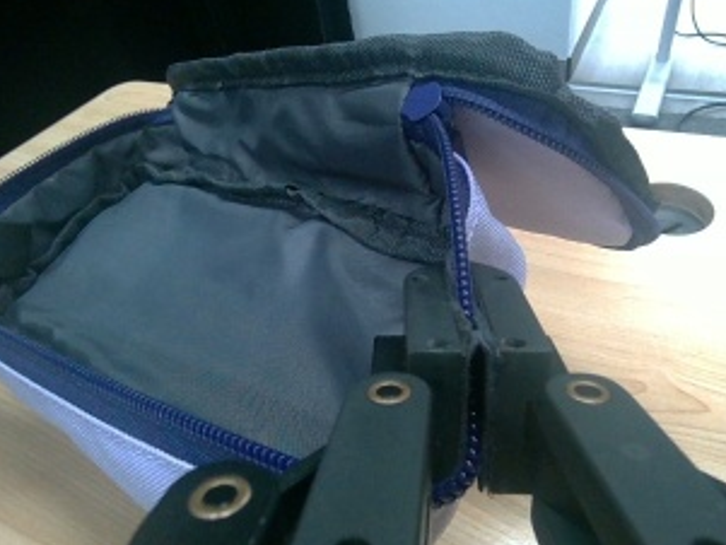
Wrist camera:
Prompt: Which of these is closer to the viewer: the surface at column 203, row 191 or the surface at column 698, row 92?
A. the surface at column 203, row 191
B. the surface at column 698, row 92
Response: A. the surface at column 203, row 191

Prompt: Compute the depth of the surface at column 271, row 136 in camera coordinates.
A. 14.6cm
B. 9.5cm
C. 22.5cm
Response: C. 22.5cm

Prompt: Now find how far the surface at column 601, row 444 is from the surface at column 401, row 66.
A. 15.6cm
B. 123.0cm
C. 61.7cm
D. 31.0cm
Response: A. 15.6cm

